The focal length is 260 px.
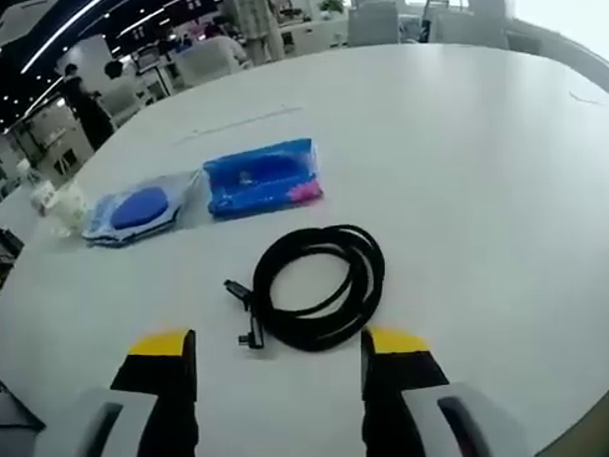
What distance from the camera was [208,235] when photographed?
272 millimetres

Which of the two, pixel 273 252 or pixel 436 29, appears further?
pixel 436 29

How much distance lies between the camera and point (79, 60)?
9.548ft

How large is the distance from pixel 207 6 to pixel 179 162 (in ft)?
9.749

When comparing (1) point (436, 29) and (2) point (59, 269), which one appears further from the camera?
(1) point (436, 29)

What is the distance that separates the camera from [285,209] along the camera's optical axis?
27.7 cm

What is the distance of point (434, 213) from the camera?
233 millimetres

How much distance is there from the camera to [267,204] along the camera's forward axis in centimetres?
28.0

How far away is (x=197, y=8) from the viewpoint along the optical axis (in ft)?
6.564

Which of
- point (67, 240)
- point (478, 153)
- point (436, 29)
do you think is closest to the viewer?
point (478, 153)

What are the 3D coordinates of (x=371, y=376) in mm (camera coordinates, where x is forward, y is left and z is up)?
(79, -24, -51)

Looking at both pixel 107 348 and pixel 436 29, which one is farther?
pixel 436 29

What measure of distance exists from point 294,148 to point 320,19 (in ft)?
10.928

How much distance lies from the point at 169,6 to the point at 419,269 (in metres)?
3.474

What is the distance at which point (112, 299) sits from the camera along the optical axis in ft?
0.757

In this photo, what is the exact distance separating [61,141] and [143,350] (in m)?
5.411

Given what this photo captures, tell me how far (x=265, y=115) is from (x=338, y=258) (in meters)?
0.369

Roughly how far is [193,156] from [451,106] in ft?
1.543

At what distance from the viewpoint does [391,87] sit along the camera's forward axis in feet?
1.559

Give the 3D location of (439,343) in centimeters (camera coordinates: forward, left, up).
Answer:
(15.4, -9.5, -7.9)

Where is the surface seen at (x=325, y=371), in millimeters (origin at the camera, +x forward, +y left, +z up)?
(159, -16, -96)

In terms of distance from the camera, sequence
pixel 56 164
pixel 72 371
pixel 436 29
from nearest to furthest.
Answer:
pixel 72 371, pixel 436 29, pixel 56 164

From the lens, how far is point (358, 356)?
16.2 cm
